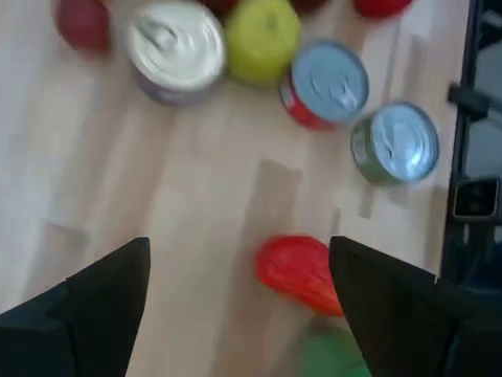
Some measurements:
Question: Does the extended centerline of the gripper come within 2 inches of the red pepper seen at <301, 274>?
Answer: no

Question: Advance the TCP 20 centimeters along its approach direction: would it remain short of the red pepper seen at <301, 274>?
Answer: no

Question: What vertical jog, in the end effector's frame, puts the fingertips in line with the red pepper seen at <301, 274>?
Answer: down by 4.1 inches

